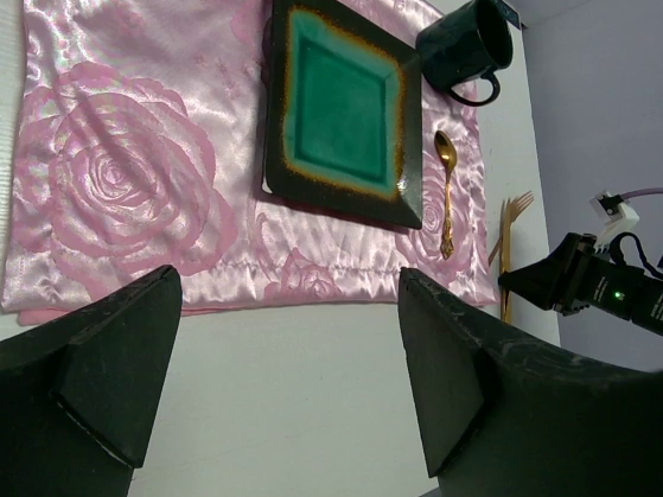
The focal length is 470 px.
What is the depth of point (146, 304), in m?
0.118
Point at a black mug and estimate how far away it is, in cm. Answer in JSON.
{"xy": [464, 45], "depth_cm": 53.0}
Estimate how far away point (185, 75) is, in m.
0.356
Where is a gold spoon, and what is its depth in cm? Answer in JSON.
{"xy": [446, 150], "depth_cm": 57.9}
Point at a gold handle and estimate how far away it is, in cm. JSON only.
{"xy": [446, 247], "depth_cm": 55.2}
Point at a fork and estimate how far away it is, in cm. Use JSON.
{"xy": [522, 202], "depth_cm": 71.4}
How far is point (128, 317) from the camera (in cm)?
10.6
